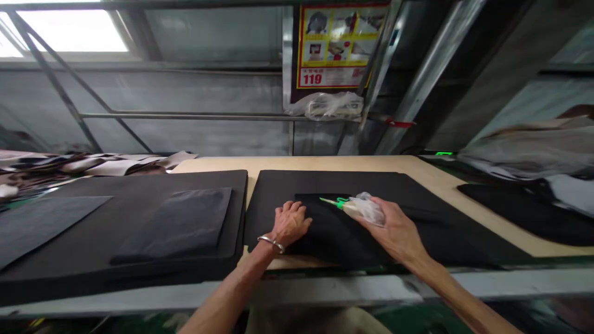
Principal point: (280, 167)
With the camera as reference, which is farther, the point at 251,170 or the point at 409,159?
the point at 409,159

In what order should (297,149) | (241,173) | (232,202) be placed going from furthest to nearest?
(297,149)
(241,173)
(232,202)

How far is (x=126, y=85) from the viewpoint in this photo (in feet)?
4.763

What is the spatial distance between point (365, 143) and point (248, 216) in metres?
1.727

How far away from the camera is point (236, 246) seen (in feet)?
1.007

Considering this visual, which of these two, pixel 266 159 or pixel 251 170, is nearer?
pixel 251 170

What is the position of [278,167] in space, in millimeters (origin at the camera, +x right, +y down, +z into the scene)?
(-11, 1, 692)

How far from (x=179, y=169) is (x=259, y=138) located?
3.378 feet

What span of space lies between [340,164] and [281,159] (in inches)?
11.88

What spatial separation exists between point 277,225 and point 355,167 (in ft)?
1.712

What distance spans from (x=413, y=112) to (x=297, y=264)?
3.930 feet

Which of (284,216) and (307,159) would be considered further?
(307,159)

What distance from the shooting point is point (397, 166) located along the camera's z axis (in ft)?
2.291

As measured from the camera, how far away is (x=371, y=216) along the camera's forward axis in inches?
11.22

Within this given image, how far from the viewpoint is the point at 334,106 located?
731 mm

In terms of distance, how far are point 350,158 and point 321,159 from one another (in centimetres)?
15.2

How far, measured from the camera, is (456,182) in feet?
1.872

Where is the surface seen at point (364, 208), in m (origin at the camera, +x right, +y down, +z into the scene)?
(0.171, 0.111, 0.304)

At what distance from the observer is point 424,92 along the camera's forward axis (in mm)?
821

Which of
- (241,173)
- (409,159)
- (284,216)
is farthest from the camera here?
(409,159)

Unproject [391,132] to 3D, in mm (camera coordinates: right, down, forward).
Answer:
(740, -314, 998)

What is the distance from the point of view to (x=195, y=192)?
0.453 metres

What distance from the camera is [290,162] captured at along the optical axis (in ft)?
2.447
